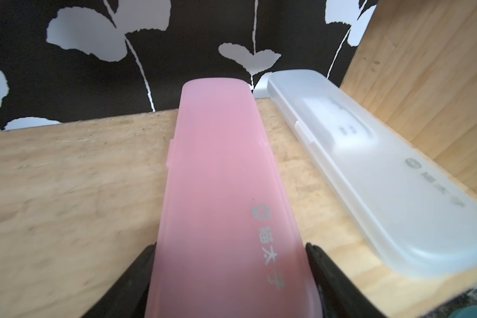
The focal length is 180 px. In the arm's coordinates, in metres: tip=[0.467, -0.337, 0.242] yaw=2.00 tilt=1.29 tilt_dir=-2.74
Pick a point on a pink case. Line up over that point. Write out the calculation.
Pink case: pixel (221, 162)
Going straight down, the gripper lands at: (236, 260)
Error right in the picture ≈ -0.011 m
Error up in the picture ≈ 0.051 m
Picture right, in the arm's axes = (cos(yaw), sin(yaw)) = (cos(2.00), sin(2.00)) = (-0.416, 0.909)
Picture up, in the arm's axes = (-sin(yaw), cos(yaw)) = (-0.909, -0.416)
Move = error right × picture right + error up × picture up = -0.011 × (-0.416, 0.909) + 0.051 × (-0.909, -0.416) = (-0.042, -0.031) m
Target = tip + move = (0.467, -0.337) + (-0.042, -0.031) = (0.425, -0.368) m
Distance to move = √((-0.042)² + (-0.031)²) = 0.052 m
Lined up before moving (within 0.02 m)? 0.052 ≥ 0.02, so no
